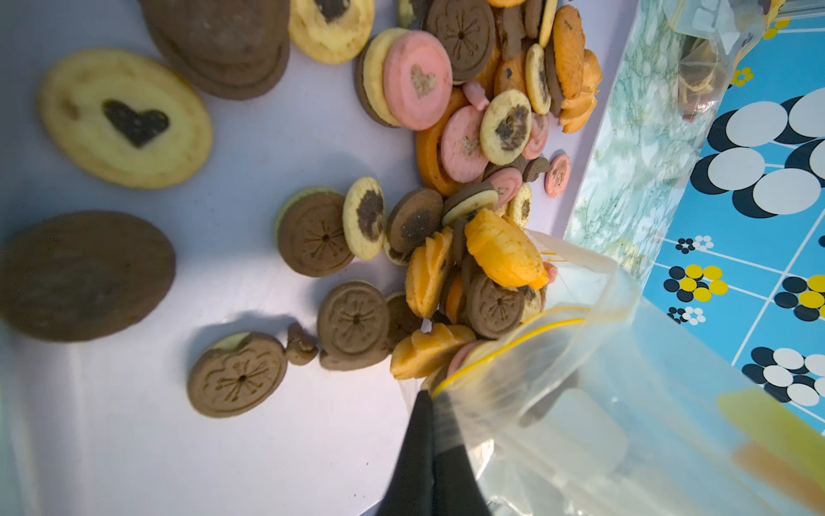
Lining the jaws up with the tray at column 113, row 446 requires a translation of 10.3 cm to the left and 1.1 cm down.
